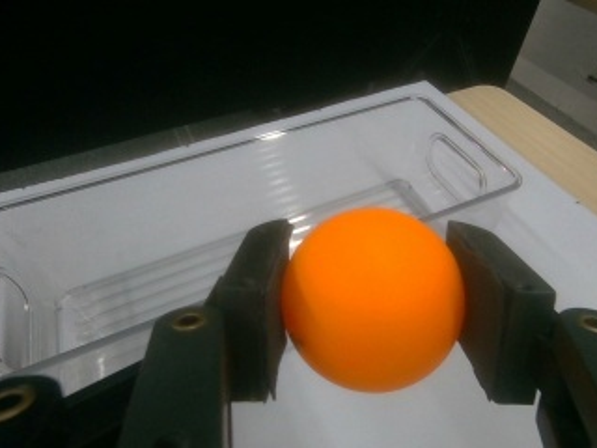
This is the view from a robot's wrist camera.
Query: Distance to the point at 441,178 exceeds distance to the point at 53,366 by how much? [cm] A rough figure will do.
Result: 12 centimeters
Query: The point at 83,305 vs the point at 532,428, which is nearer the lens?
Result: the point at 532,428
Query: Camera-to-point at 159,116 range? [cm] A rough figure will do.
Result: 130 centimeters
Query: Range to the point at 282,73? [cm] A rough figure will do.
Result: 130 centimeters
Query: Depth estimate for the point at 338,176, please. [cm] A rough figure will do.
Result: 28 centimeters
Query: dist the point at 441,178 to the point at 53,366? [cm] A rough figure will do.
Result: 24 centimeters
